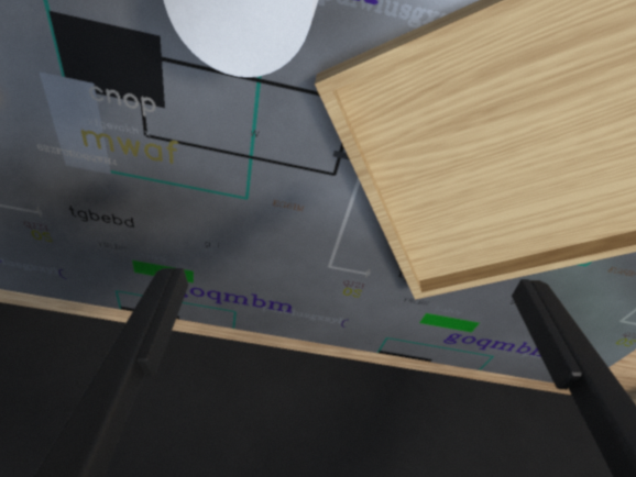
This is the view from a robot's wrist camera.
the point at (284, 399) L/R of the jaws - left
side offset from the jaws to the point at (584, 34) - 9.2 cm to the right
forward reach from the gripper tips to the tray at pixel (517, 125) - 9.1 cm
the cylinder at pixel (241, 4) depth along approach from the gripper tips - 5.2 cm
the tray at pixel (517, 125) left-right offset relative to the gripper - 8.0 cm to the right
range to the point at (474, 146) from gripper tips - 11.3 cm
